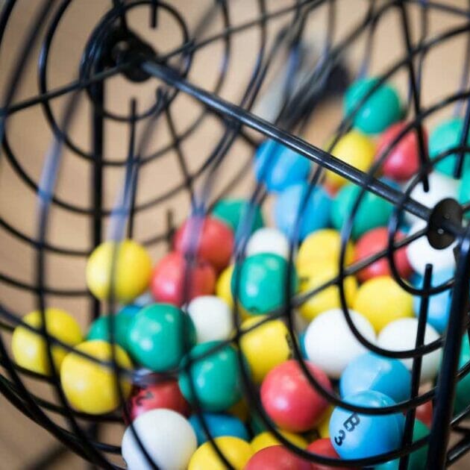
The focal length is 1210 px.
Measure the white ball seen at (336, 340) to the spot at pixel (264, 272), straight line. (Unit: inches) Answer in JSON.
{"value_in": 1.4}

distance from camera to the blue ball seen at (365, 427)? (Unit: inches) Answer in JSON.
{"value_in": 13.2}

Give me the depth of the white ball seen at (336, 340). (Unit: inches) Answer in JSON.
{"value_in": 14.8}

